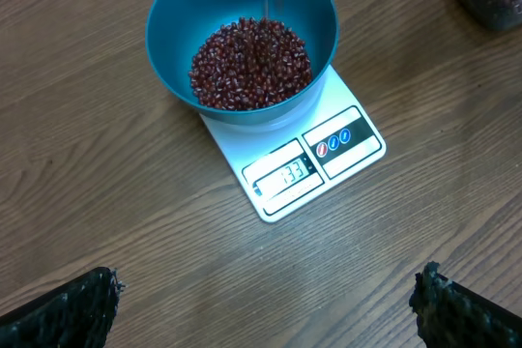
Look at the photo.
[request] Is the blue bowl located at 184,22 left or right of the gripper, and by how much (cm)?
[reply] left by 8.5 cm
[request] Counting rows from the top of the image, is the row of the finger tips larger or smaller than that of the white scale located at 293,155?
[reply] larger
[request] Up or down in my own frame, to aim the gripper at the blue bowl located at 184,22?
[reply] up
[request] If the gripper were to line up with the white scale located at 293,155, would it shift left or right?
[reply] right
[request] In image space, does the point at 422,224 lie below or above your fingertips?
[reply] above
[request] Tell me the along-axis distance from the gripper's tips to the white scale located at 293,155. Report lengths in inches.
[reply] 9.1 in
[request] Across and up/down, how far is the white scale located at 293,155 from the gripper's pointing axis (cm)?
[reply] right by 2.4 cm, down by 5.2 cm
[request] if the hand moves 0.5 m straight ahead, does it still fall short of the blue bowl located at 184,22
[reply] no
